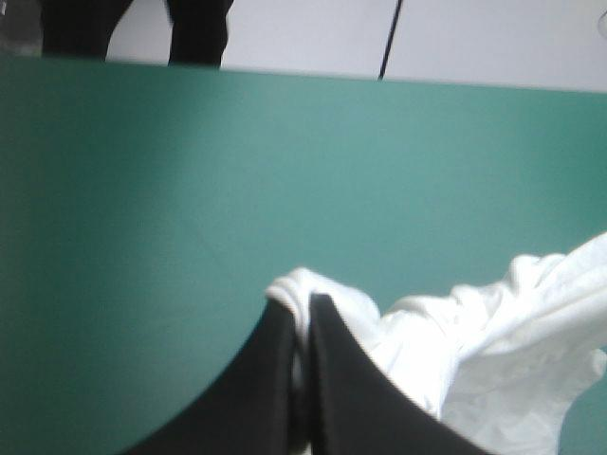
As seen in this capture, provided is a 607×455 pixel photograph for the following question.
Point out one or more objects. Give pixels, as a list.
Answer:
- T-shirt (473, 350)

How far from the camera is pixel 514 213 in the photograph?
64.1cm

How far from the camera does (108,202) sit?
496 millimetres

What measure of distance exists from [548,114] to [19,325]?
781 millimetres

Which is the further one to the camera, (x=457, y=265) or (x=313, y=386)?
(x=457, y=265)

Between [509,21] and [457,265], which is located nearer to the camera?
[457,265]

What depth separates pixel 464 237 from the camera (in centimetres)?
59.9

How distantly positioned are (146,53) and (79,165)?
3.626ft

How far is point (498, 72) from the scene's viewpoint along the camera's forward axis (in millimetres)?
1883

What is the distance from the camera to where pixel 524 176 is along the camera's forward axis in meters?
0.683

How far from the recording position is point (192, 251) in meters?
0.494

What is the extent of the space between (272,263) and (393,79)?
0.370 metres

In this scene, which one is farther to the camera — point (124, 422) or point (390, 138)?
point (390, 138)

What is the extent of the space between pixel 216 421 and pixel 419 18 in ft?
6.731

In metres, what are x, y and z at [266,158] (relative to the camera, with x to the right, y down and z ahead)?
(-0.040, -0.056, 0.578)

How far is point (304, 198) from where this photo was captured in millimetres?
564

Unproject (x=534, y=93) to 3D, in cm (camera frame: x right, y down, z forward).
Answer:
(38.9, -18.4, 78.5)

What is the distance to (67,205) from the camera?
0.484 meters
